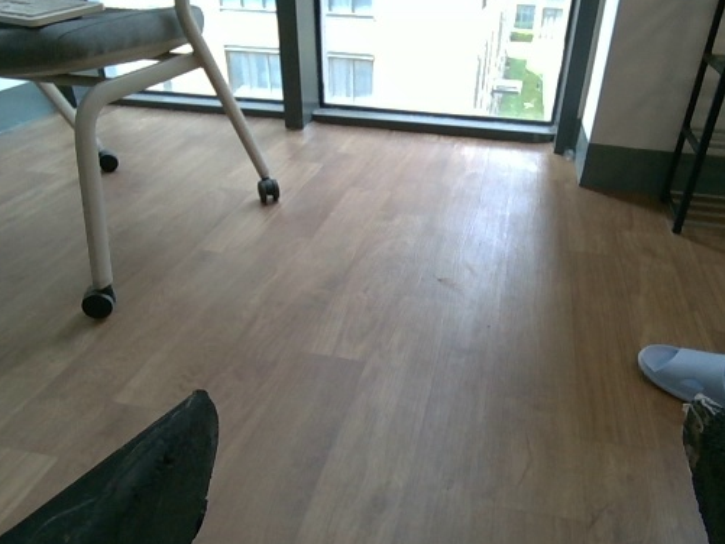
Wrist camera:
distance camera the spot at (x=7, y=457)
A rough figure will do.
~73 cm
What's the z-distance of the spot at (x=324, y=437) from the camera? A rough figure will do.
~75 cm
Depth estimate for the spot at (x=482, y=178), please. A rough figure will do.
~152 cm
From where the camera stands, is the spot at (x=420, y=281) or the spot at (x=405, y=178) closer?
the spot at (x=420, y=281)
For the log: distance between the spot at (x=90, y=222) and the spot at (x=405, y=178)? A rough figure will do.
~81 cm
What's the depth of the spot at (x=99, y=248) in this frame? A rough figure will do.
~97 cm
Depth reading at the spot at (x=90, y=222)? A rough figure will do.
~95 cm
